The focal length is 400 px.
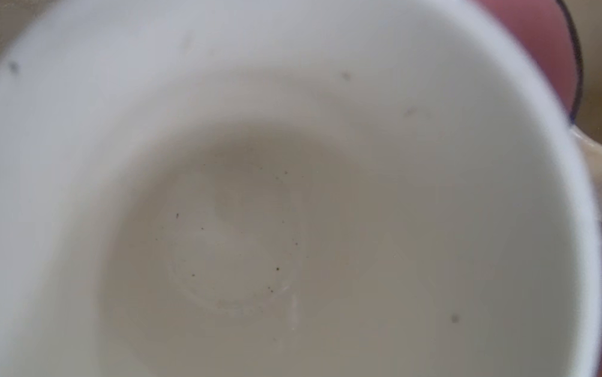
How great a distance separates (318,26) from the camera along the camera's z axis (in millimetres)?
53

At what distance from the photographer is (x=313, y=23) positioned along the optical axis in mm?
53

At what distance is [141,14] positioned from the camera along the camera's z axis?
4.6 centimetres

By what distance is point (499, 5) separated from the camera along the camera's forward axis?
0.627 ft
